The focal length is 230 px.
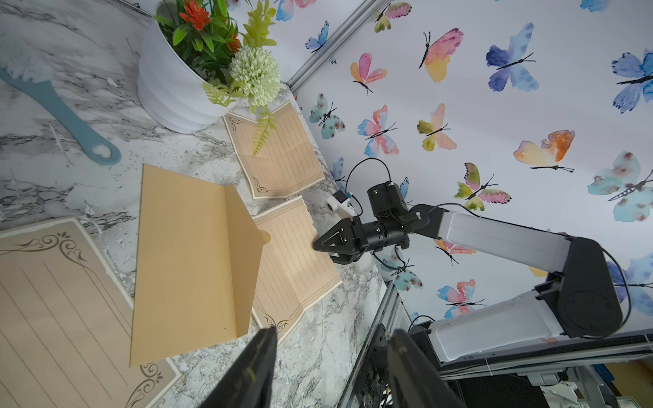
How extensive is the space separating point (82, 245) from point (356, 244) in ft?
1.181

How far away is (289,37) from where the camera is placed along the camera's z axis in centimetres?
64.1

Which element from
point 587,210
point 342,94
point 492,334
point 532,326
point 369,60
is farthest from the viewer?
point 342,94

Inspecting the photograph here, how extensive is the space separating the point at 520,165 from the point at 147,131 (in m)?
0.803

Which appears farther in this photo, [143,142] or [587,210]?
[587,210]

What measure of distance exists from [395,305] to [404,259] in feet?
0.470

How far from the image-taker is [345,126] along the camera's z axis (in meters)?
0.788

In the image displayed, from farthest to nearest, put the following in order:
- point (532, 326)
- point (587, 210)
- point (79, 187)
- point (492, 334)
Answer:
1. point (587, 210)
2. point (492, 334)
3. point (532, 326)
4. point (79, 187)

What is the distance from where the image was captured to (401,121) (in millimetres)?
707

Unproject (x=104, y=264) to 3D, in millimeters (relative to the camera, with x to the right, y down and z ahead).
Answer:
(-227, 53, 230)

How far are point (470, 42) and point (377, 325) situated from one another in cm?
73.8

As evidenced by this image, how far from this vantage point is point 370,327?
0.577 metres

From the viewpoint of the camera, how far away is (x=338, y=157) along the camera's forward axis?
82.3cm

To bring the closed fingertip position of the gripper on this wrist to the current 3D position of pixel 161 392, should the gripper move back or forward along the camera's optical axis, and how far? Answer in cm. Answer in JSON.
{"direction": "forward", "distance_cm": 13.1}

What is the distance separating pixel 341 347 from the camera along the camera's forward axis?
0.464 metres

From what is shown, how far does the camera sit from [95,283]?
0.720 feet

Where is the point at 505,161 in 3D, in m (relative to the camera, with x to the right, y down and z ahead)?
(0.468, -0.117, 0.610)

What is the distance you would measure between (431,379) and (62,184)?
0.348 metres

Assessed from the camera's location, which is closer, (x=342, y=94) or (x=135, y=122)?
(x=135, y=122)

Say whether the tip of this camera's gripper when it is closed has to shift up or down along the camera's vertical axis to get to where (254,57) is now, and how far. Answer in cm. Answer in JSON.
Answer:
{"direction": "up", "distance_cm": 22.5}

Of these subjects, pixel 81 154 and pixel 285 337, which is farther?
pixel 285 337

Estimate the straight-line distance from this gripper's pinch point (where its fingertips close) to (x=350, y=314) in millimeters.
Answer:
478

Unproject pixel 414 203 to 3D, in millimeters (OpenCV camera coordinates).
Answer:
(270, -14, 734)

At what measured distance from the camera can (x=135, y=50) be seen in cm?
36.0

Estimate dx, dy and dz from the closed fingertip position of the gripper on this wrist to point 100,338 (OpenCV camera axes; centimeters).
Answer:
(-20.9, 6.1, 11.2)

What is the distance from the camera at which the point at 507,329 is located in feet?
1.165

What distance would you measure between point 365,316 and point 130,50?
66.8 centimetres
